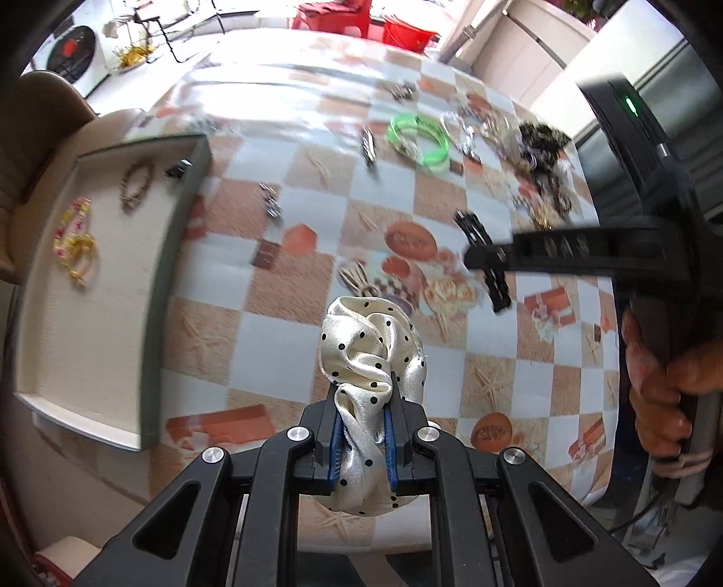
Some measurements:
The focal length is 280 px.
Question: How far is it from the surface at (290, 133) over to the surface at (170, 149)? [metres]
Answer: 0.139 m.

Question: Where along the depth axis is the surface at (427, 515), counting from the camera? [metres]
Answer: 0.196 m.

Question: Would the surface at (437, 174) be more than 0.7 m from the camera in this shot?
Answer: No.

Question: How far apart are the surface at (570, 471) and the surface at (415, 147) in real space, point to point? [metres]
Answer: 0.455 m.

